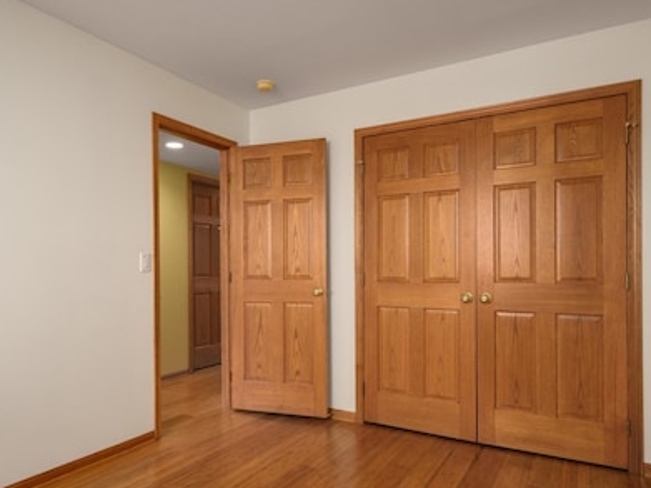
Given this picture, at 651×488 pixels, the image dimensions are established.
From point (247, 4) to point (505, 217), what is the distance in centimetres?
194

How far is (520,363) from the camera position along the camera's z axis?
3011 millimetres

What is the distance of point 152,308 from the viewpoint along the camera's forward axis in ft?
9.96

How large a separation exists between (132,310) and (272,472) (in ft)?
4.24

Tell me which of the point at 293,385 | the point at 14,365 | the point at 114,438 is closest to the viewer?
the point at 14,365

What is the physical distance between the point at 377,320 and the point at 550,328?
1076 millimetres

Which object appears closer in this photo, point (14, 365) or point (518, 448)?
point (14, 365)

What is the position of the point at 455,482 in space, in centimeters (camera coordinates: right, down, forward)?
(67, 125, 254)

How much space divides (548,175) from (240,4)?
6.51ft

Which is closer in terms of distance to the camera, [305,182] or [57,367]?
[57,367]

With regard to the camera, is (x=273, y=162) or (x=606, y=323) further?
(x=273, y=162)

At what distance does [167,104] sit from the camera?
10.5 ft

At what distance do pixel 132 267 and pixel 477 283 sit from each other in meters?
2.19

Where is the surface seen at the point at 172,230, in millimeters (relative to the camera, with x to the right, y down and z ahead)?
(-1734, -144, 5185)

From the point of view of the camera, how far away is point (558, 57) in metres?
3.04

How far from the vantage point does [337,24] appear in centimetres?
273

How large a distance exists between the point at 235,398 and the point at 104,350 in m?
1.32

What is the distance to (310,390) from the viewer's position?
3516 millimetres

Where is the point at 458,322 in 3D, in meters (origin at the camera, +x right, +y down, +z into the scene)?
(0.84, 0.51, 3.19)

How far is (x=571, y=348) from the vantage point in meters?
2.90

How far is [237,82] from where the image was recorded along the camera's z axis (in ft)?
11.4

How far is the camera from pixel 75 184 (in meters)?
2.55

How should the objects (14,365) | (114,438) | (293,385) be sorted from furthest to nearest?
(293,385), (114,438), (14,365)
